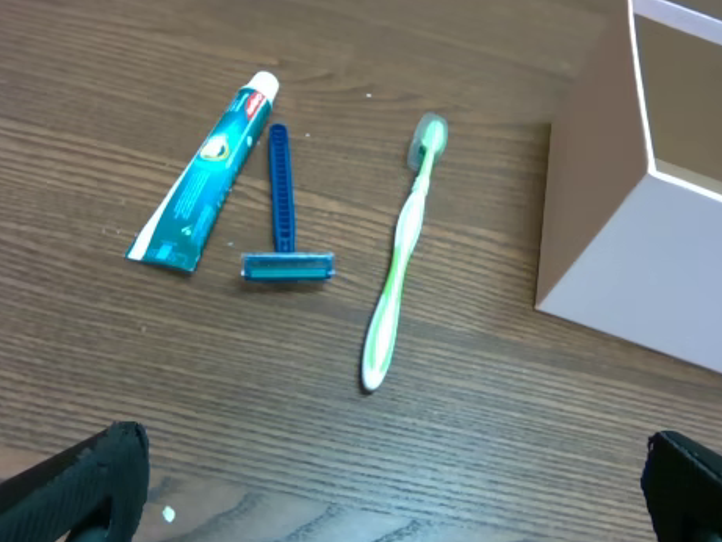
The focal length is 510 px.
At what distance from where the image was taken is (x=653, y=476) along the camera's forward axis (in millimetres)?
89

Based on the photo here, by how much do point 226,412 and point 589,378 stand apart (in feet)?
0.57

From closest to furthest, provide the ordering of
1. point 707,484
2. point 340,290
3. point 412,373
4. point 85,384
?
1. point 707,484
2. point 85,384
3. point 412,373
4. point 340,290

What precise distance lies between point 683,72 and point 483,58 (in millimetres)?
156

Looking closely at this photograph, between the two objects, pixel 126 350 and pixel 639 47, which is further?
pixel 639 47

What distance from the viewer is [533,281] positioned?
280mm

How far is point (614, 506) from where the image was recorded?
21.1 centimetres

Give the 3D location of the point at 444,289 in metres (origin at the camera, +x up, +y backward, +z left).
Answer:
(-0.009, -0.267, -0.044)

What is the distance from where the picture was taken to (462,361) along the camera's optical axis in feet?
0.79

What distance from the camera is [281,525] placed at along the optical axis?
18.9cm

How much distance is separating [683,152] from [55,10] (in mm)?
454

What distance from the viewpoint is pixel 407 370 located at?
0.770 feet

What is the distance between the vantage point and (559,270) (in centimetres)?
24.8

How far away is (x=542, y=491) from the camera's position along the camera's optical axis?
0.21 meters

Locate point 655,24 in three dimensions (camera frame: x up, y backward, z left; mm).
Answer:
(155, -304, -185)

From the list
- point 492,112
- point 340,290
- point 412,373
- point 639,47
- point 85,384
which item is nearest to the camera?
point 85,384

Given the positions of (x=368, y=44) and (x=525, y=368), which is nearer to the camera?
(x=525, y=368)

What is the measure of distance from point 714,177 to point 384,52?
0.899 feet

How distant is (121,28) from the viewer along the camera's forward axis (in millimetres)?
354

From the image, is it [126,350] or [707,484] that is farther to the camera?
[126,350]

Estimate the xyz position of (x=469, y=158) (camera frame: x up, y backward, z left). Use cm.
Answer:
(7.5, -33.6, -7.3)

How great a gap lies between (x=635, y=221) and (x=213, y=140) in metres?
0.21

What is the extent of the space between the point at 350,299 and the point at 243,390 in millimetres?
67
